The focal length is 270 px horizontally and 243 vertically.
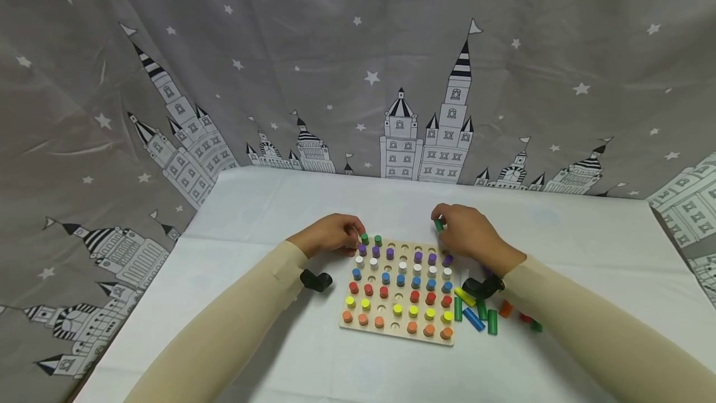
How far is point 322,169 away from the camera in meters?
0.696

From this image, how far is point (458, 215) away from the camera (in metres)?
0.437

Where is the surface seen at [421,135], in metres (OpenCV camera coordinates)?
(0.108, -0.154, 0.566)

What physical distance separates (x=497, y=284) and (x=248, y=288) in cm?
35.3

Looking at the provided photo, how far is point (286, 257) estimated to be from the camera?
40.1 cm

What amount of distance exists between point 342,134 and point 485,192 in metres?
0.361

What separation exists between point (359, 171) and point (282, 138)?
202mm

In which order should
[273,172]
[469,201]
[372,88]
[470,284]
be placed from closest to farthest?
1. [470,284]
2. [372,88]
3. [469,201]
4. [273,172]

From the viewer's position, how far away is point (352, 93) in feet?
1.669

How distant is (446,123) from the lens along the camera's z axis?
535 mm

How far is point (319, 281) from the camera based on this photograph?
1.493 ft

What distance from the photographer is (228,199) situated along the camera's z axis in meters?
0.653

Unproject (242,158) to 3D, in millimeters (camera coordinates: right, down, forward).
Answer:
(-339, -129, 721)

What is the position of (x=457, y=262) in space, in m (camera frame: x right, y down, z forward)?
(0.166, 0.128, 0.513)

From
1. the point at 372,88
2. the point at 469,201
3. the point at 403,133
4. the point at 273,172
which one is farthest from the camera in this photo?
the point at 273,172

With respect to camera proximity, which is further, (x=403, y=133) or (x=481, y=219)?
(x=403, y=133)

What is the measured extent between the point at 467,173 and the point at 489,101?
188 millimetres

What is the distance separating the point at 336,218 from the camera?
0.505 meters

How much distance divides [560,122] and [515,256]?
0.951 ft

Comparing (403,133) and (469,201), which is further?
(469,201)

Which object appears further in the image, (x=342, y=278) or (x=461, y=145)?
(x=461, y=145)

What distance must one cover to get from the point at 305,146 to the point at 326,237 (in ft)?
0.925

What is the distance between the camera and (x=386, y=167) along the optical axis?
650 millimetres
